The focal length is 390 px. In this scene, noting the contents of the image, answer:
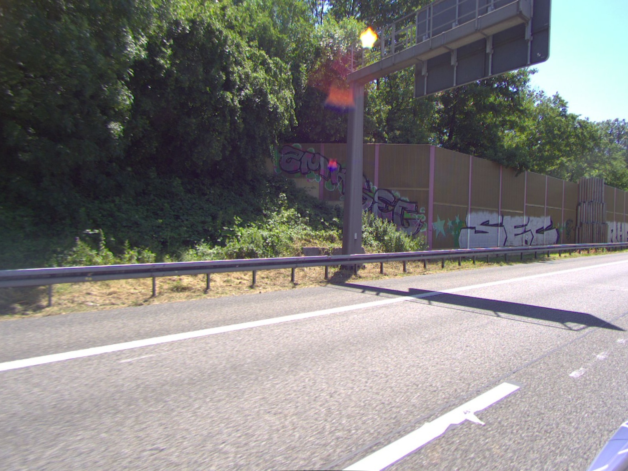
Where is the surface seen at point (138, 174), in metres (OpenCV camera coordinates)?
(-6.88, -2.32, 15.40)

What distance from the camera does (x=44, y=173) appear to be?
12414 millimetres

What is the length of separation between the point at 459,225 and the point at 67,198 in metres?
19.3

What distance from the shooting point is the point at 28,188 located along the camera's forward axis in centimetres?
1074

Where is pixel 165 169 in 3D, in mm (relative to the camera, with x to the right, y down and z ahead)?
(-6030, -2590, 15924)

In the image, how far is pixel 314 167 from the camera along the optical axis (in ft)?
70.0

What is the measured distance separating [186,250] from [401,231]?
968 centimetres

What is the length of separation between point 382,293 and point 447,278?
12.7ft

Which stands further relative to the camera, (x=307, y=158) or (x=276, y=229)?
(x=307, y=158)

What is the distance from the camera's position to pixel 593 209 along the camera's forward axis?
35.6 meters

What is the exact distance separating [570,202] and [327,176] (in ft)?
83.3

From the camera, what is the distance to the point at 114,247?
36.8 ft

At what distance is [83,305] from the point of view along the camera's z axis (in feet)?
24.9

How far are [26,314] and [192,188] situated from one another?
30.8 ft

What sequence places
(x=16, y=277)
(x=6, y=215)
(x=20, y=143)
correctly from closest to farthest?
(x=16, y=277)
(x=6, y=215)
(x=20, y=143)

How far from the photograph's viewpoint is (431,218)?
20.9m

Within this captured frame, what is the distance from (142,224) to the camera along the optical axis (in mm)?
12098

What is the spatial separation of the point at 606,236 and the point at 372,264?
1250 inches

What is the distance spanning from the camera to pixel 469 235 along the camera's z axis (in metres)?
23.4

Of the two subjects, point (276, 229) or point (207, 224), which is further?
point (276, 229)

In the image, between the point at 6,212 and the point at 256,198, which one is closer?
the point at 6,212

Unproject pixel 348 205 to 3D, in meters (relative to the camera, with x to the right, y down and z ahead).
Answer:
(1.31, -1.07, 14.61)

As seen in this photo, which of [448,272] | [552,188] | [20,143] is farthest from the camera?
[552,188]
